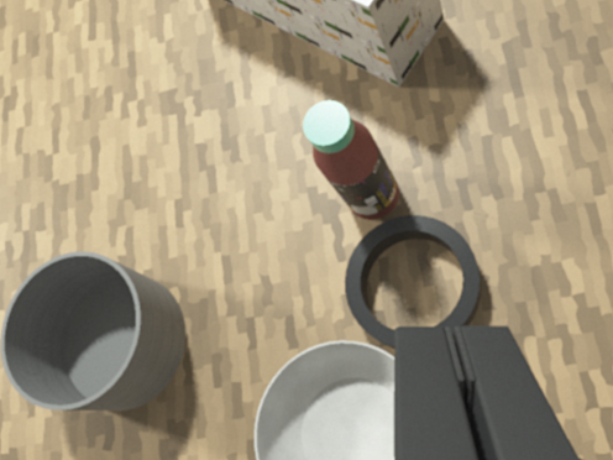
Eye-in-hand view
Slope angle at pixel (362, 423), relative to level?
0 degrees
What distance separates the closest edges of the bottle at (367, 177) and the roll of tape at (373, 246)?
1.3 cm
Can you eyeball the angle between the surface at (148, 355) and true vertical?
2 degrees
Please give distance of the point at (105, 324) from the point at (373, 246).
24.0 cm
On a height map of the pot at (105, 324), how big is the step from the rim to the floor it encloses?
7.0 cm
